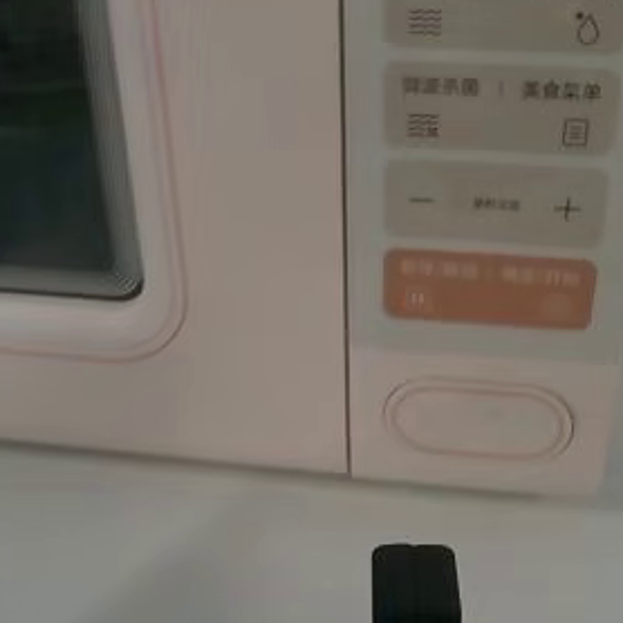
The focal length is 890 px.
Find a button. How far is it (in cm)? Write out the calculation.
Pixel: (442, 415)
Edge pixels: (385, 412), (571, 426)
Size in the image = sqrt((571 - 385)**2 + (426 - 412)**2) = 187 px
True size ~ 5.6 cm
Distance from the camera = focal length * true size / size in the image = 890 * 5.6 / 187 = 26.7 cm
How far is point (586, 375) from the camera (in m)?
0.254
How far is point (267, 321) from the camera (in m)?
0.262
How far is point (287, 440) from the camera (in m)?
0.284
